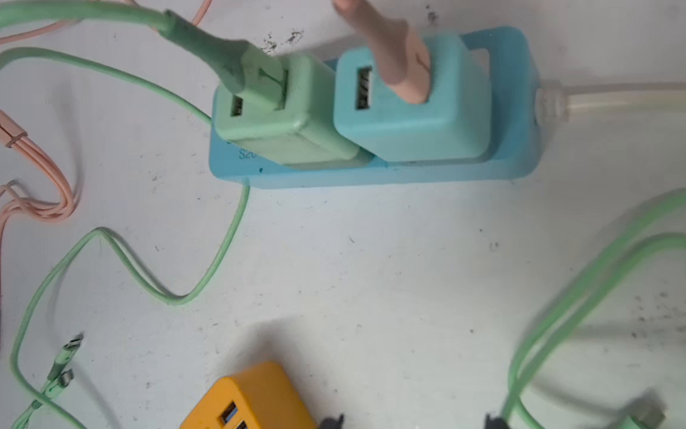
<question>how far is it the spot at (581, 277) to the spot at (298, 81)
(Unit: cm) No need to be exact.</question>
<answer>12 cm</answer>
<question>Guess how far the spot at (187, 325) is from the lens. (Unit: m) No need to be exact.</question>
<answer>0.26 m</answer>
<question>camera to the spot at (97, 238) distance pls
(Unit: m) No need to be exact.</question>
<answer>0.32 m</answer>
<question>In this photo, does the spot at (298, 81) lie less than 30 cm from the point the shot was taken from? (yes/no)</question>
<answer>yes</answer>
